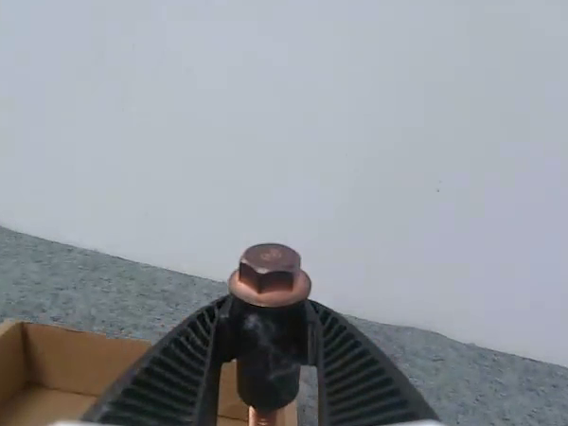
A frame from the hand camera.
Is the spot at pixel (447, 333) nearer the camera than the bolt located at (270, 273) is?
no
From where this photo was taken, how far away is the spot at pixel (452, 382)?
about 32.2 centimeters
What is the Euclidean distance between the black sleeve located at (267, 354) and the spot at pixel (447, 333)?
about 32.2 centimeters
